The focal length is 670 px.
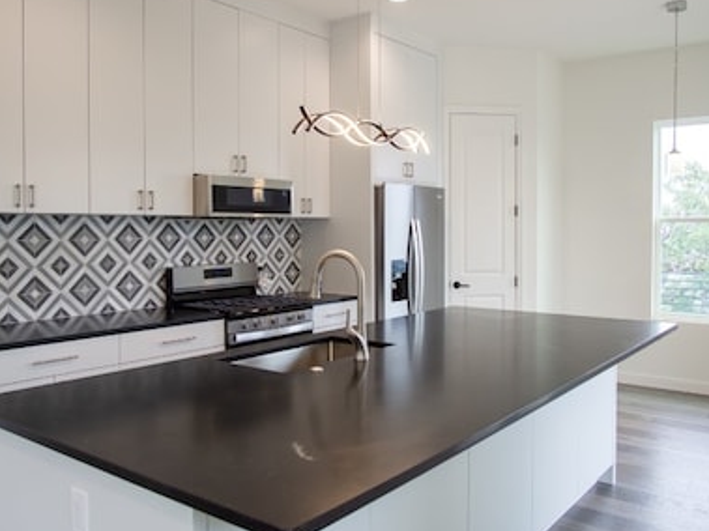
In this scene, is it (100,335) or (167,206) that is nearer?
(100,335)

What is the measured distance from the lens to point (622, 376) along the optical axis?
19.2 ft

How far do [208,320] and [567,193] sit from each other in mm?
3699

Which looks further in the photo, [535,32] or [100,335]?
[535,32]

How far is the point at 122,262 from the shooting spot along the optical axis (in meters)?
3.82

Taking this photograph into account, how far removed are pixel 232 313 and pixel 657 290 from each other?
12.3 feet

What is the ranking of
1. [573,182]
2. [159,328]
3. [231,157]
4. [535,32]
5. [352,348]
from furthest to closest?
1. [573,182]
2. [535,32]
3. [231,157]
4. [159,328]
5. [352,348]

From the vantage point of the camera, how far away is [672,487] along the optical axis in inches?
138

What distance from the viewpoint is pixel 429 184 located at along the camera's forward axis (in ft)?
16.8

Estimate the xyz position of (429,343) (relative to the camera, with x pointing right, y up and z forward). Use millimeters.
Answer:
(307, -318, 2780)

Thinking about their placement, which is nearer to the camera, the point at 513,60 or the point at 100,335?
the point at 100,335

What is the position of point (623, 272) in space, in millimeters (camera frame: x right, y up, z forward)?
(2302, -54, 5763)

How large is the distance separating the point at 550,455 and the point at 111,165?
2519 mm

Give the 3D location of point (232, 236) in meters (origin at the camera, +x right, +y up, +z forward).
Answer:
(-0.80, 0.19, 4.46)

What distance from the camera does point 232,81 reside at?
4.02 meters

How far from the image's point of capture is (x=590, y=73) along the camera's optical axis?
5.82 m

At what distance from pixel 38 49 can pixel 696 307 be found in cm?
509

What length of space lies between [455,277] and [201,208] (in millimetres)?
2360

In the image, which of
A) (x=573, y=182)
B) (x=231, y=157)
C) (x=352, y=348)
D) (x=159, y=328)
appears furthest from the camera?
(x=573, y=182)

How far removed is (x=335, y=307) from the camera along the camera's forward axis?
14.7 ft

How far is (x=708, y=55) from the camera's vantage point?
5256 mm

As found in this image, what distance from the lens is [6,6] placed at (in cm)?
300

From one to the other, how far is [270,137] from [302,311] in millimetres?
1126
